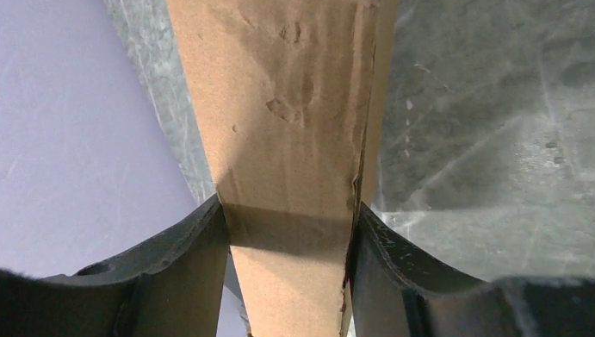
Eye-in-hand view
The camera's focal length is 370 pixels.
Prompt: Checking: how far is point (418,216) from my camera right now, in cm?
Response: 22.8 centimetres

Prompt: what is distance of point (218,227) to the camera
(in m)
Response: 0.118 metres

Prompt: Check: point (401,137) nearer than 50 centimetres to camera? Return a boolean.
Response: true

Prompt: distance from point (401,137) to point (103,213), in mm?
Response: 429 millimetres

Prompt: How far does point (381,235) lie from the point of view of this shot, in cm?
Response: 9.9 centimetres

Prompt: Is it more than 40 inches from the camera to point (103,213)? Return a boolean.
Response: false

